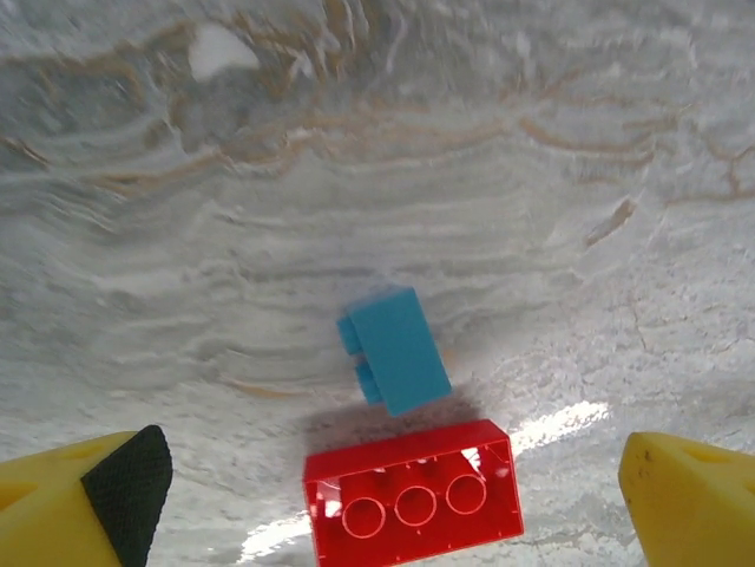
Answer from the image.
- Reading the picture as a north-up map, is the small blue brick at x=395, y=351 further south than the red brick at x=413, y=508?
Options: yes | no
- no
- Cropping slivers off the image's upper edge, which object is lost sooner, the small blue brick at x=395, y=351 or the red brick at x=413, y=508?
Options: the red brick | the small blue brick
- the small blue brick
